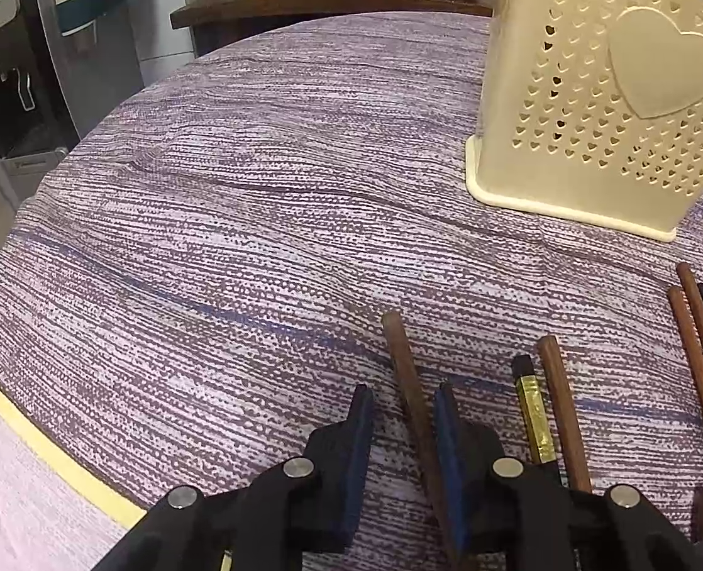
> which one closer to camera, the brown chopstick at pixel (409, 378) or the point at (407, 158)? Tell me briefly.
Closer: the brown chopstick at pixel (409, 378)
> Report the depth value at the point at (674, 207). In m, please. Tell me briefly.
0.149 m, roughly.
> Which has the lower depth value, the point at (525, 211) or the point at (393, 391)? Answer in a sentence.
The point at (393, 391) is the nearer one.
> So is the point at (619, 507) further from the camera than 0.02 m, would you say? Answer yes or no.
yes
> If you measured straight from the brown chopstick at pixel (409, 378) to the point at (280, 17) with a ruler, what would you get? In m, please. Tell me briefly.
Roughly 0.691 m in a straight line.
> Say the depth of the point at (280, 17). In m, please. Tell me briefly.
Around 0.564 m.
